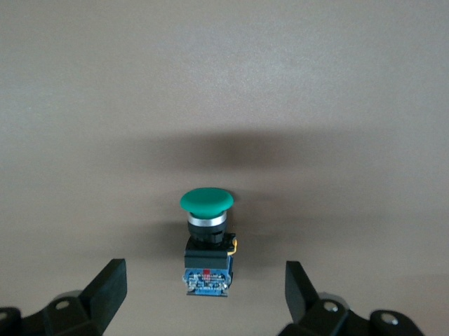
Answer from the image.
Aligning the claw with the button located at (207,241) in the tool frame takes 0.3 cm to the left and 0.3 cm up.
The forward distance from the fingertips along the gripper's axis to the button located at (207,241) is 3.4 cm.
